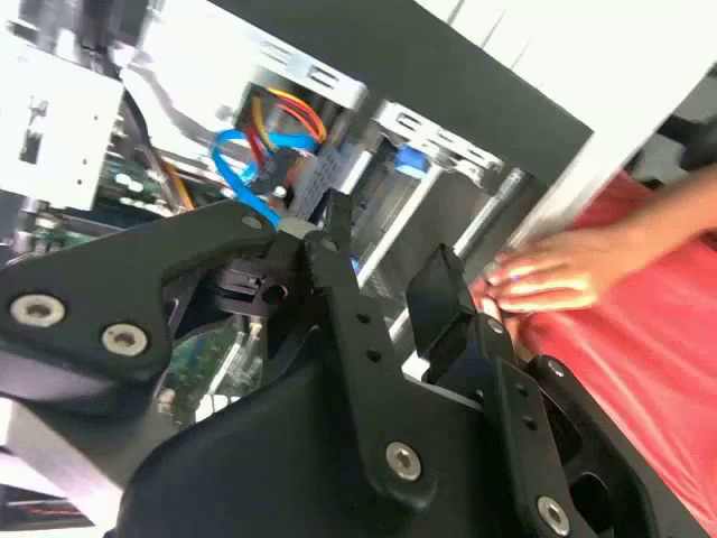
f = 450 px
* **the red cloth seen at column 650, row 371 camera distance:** 58.9 cm
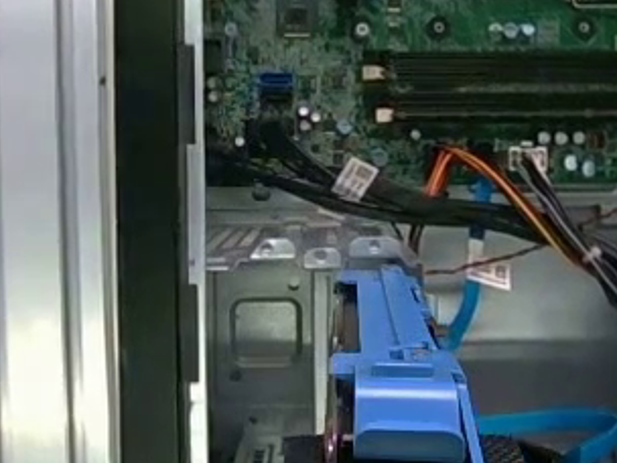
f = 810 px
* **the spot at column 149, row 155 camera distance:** 25.1 cm
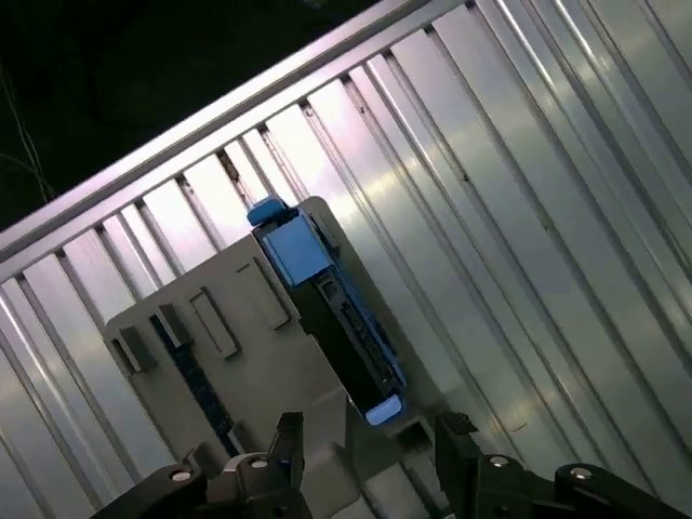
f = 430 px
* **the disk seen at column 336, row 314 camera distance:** 19.5 cm
